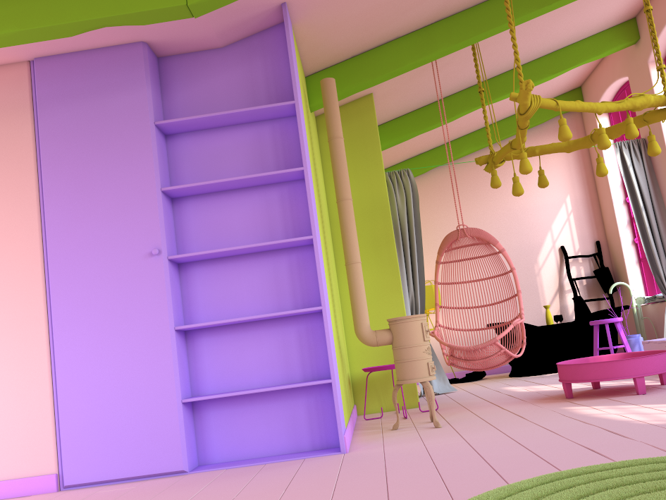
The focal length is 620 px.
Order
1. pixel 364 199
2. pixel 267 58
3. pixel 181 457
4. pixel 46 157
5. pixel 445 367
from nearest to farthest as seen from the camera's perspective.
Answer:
pixel 181 457 → pixel 46 157 → pixel 267 58 → pixel 364 199 → pixel 445 367

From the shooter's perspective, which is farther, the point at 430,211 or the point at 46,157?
the point at 430,211

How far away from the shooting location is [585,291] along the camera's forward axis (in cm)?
928

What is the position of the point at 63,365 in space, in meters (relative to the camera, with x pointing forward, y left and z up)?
(4.07, 1.76, -0.75)

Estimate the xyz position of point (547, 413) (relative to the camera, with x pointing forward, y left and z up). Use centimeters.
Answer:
(440, -152, -116)

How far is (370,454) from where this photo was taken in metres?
3.73

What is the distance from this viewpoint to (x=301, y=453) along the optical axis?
4.09 m

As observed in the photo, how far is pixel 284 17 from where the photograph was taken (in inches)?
172

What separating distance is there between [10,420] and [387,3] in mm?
4053

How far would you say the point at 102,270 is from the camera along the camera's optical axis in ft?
13.6

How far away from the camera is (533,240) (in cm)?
944

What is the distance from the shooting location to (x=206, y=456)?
4172 mm

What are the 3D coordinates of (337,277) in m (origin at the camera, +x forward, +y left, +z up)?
(6.27, -0.05, -0.28)

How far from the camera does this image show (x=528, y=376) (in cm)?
789

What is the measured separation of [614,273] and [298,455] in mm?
6942

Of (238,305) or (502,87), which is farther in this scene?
(502,87)

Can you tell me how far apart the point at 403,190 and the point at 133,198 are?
165 inches

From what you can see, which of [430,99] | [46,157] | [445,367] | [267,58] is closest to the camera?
[46,157]

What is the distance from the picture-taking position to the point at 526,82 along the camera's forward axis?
446cm

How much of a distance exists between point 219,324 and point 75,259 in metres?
1.05

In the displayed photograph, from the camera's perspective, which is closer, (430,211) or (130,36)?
(130,36)

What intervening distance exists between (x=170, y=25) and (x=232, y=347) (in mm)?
2208

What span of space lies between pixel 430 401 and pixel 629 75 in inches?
223
